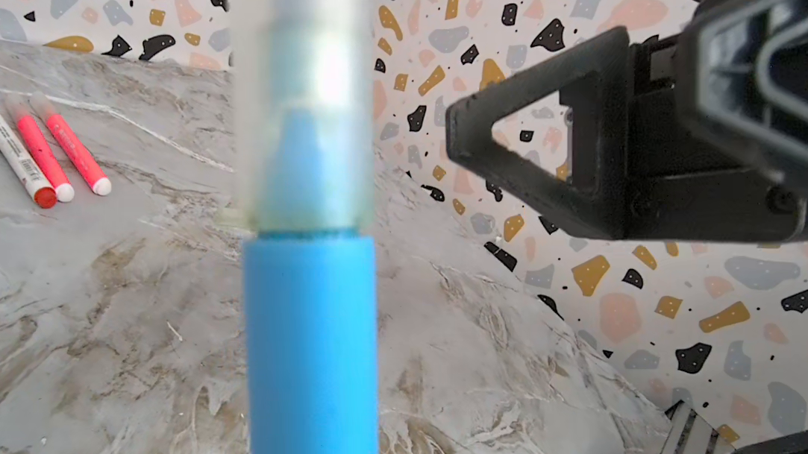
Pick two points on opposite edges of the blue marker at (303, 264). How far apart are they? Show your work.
True span ≈ 1.4 cm
Opposite edges: (244, 266), (373, 262)
Span in pixels = √((373 - 244)² + (266 - 262)²) = 129 px
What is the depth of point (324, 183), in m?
0.05
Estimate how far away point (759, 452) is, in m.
0.34
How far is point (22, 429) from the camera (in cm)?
27.0
